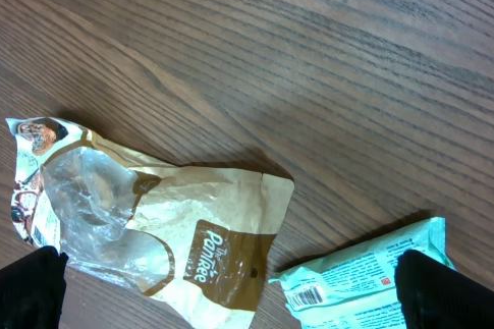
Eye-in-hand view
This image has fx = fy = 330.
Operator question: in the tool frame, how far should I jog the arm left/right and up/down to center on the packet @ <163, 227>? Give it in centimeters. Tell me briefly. Shift 5.6 centimeters left and 8.6 centimeters down.
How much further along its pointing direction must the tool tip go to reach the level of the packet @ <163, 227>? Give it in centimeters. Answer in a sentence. The approach-axis offset between the TCP and the packet @ <163, 227> is 12.3 centimeters.
